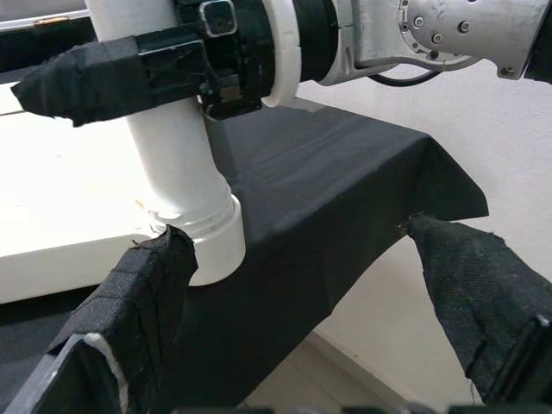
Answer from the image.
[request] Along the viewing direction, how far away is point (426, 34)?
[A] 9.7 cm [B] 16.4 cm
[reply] [B]
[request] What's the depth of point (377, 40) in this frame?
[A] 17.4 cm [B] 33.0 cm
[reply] [A]
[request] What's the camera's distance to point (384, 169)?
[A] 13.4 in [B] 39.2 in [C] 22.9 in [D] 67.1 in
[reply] [A]
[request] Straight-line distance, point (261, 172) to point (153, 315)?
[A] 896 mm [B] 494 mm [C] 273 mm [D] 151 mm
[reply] [C]
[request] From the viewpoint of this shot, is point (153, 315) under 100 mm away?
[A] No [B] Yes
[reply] [B]
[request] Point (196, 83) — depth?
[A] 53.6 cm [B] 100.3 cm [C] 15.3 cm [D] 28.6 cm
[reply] [C]
